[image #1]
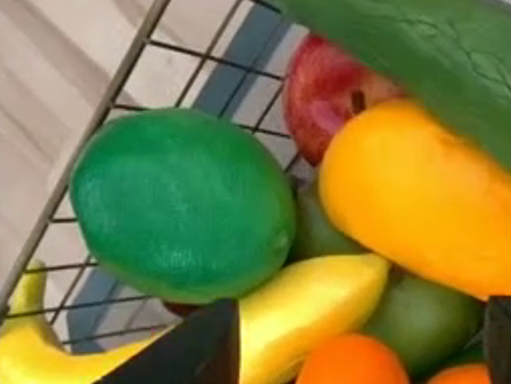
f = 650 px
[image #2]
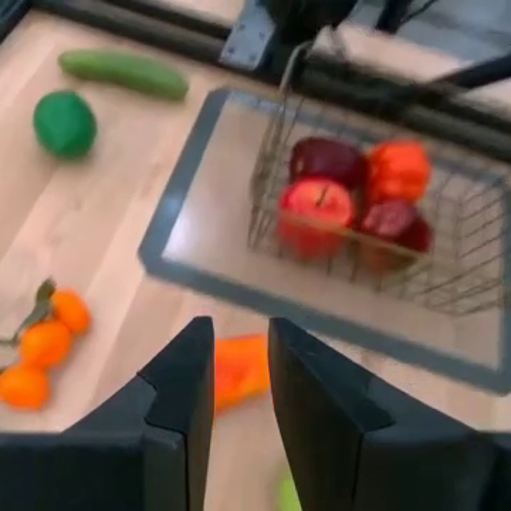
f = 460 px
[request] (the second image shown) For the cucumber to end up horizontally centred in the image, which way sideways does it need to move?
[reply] Right.
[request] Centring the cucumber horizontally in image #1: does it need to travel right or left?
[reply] Left.
